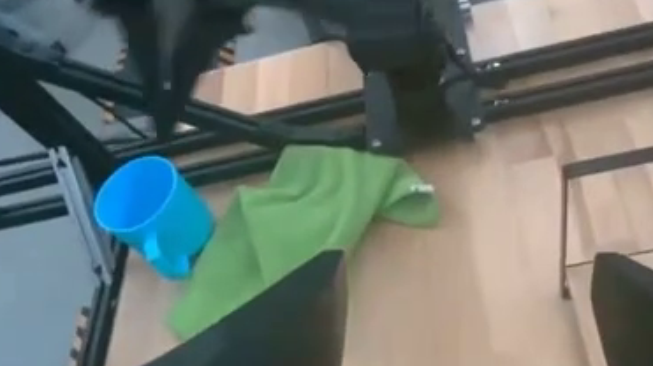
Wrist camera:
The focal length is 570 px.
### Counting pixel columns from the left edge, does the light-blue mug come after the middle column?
No.

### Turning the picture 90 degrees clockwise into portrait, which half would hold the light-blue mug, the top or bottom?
Top.

